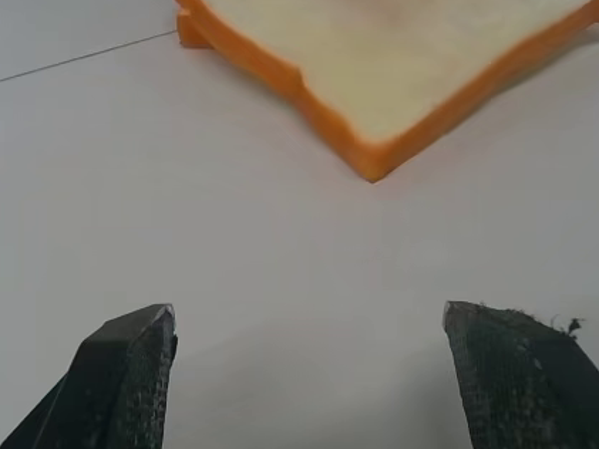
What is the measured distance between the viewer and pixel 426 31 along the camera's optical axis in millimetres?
195

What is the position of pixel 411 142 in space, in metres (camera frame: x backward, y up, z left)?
(-0.168, 0.023, -0.032)

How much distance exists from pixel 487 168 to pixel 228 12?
0.108 meters

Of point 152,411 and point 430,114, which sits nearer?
point 152,411

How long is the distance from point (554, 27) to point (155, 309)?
168 millimetres

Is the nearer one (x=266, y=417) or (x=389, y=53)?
(x=266, y=417)

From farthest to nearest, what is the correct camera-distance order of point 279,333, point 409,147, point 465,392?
point 409,147, point 279,333, point 465,392

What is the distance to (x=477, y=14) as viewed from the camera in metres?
0.202

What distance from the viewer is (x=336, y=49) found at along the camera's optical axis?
19.0cm

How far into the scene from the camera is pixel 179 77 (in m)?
0.207

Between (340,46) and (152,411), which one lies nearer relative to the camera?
(152,411)

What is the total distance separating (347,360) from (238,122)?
0.098m

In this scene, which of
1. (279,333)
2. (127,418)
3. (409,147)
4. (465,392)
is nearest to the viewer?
(127,418)

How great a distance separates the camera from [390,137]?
0.529 ft

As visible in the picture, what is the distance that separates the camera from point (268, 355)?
0.121m

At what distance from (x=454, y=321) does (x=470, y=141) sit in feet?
0.290

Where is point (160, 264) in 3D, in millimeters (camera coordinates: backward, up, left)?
(-147, -11, 37)

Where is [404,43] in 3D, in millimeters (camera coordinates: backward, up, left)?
(-191, 59, -34)

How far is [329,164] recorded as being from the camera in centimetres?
17.4

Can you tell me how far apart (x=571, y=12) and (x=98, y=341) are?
0.192 meters

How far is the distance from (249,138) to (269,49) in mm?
33

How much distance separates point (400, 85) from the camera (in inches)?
6.99

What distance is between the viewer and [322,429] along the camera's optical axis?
109 millimetres
